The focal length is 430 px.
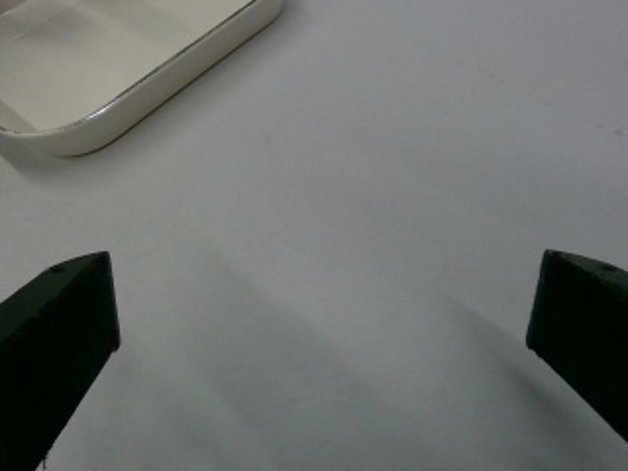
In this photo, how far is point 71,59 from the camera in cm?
19.0

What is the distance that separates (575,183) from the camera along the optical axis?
13.7cm

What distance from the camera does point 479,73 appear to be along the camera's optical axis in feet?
0.551

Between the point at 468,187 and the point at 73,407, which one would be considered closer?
the point at 73,407

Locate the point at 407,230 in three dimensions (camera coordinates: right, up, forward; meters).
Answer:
(0.028, 0.001, 0.131)

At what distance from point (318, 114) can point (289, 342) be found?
88 mm

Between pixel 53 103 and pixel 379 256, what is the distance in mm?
151

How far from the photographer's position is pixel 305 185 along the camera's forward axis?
143 millimetres

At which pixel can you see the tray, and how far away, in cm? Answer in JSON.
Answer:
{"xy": [159, 89], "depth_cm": 16.0}

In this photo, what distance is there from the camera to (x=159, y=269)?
12.8 centimetres

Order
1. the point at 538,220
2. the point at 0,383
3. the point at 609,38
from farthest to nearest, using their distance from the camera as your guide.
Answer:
the point at 609,38 → the point at 538,220 → the point at 0,383

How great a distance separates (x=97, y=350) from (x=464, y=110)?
0.140m

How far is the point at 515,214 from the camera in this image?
0.132 meters

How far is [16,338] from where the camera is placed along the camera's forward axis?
5.8 centimetres

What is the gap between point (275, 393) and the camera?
10.6 cm

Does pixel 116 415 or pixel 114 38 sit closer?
pixel 116 415

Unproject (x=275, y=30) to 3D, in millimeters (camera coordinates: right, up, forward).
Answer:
(-18, 94, 194)

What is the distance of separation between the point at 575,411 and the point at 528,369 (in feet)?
0.040
